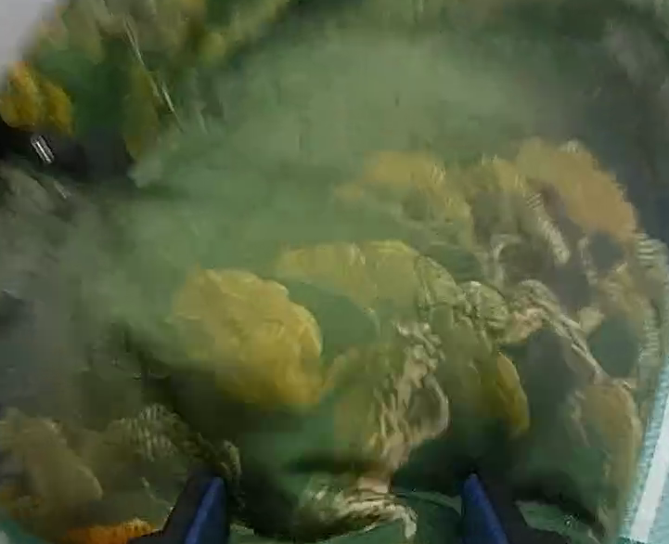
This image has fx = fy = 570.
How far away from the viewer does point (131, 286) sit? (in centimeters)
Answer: About 15.0 cm.
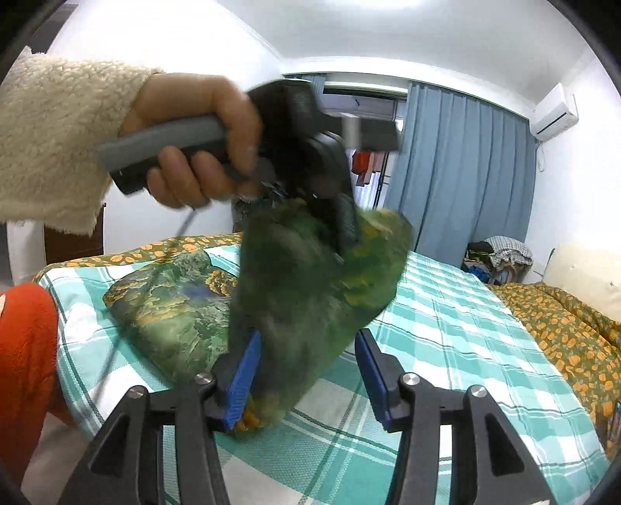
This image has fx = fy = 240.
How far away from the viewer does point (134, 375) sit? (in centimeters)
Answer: About 22.4 cm.
